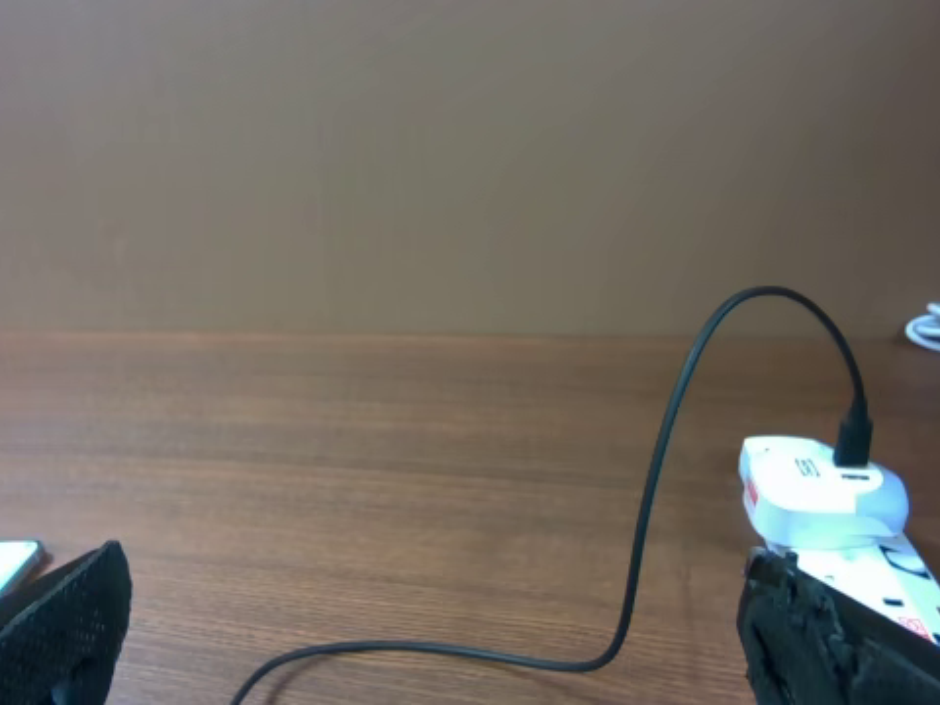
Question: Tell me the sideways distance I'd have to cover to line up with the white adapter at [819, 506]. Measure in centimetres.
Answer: right 18.3 centimetres

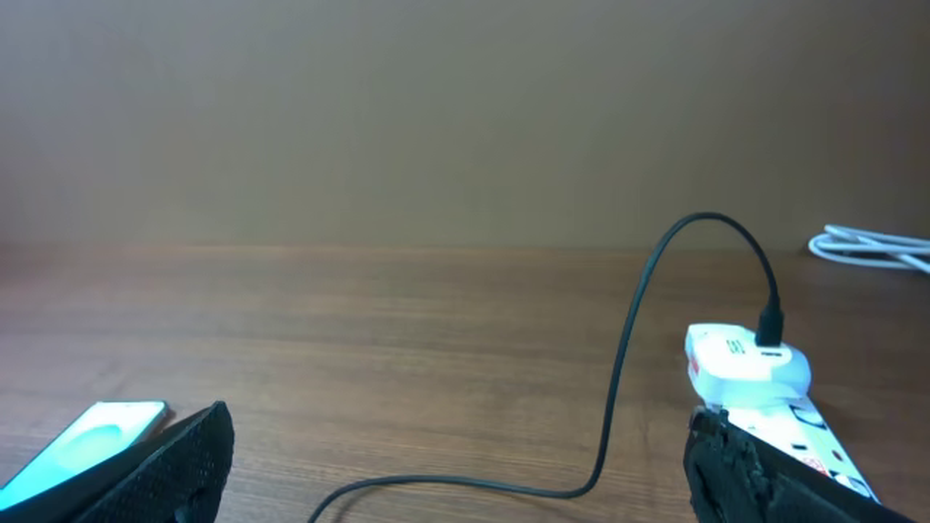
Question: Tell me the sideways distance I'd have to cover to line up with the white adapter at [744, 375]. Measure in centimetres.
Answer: right 18.3 centimetres

